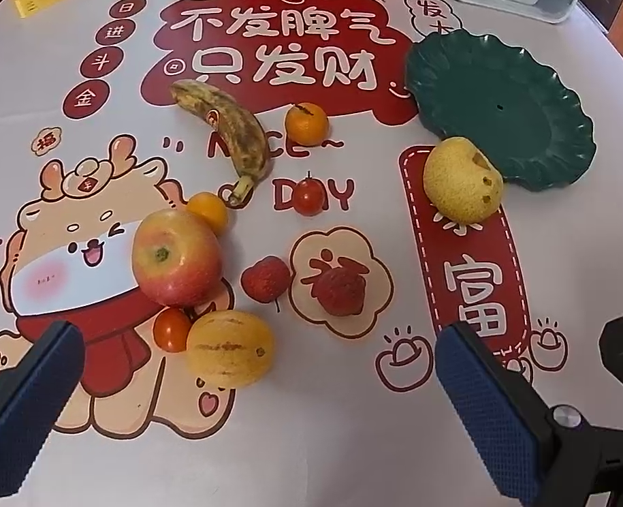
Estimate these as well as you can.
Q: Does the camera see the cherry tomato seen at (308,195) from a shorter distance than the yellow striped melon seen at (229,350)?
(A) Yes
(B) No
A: B
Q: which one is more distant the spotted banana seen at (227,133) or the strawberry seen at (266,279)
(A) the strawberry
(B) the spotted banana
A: B
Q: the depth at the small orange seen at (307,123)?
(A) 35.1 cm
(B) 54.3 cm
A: A
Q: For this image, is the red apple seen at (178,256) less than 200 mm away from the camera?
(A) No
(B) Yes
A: A
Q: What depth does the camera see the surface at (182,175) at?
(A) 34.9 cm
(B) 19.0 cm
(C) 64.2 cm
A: A
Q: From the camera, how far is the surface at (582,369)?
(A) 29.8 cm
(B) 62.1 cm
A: A
